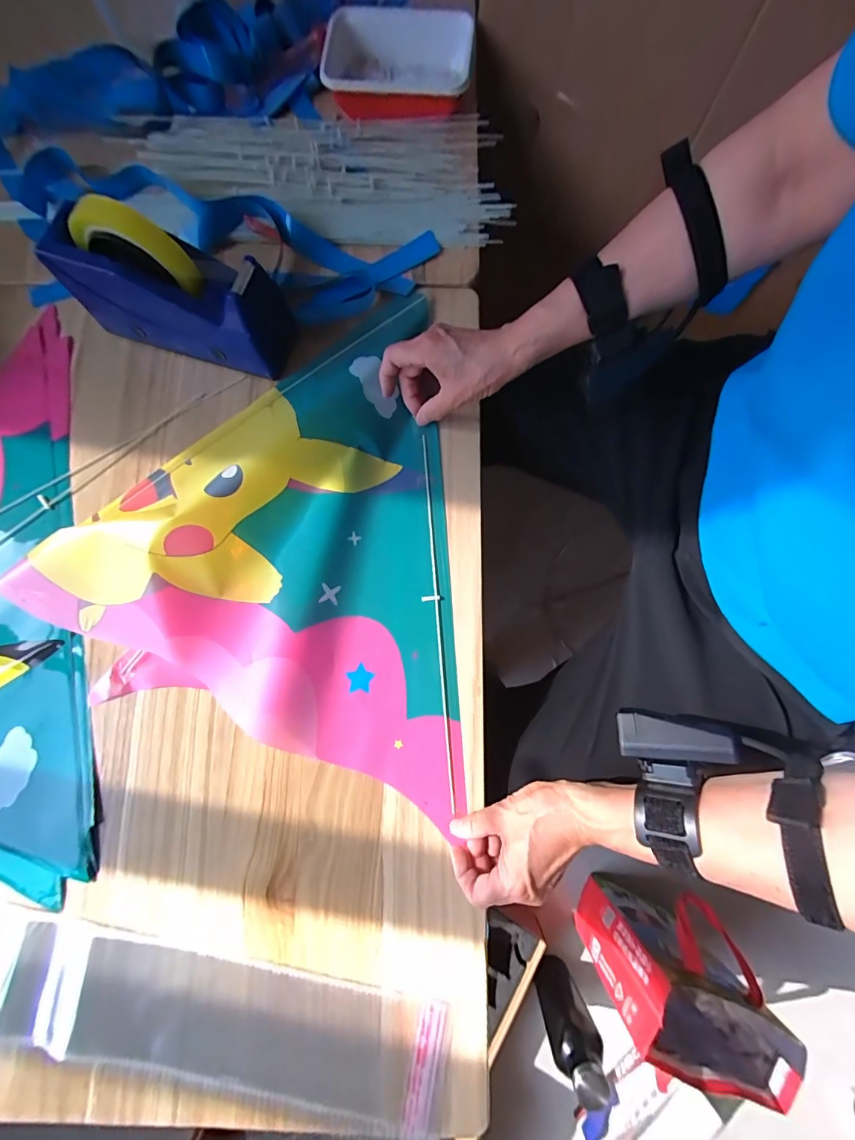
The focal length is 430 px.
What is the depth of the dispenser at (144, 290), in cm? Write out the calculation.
Endpoints: (40, 238), (294, 343)
True size: about 26.4 cm
Size in pixels = sqrt((294 - 40)^2 + (343 - 238)^2) = 275 px
Distance from the camera = focal length * true size / size in pixels = 430 * 26.4 / 275 = 41.3 cm
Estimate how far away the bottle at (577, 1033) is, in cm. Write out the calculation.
Endpoints: (550, 953), (593, 1111)
True size: about 26.1 cm
Size in pixels = sqrt((593 - 550)^2 + (1111 - 953)^2) = 164 px
Distance from the camera = focal length * true size / size in pixels = 430 * 26.1 / 164 = 68.4 cm
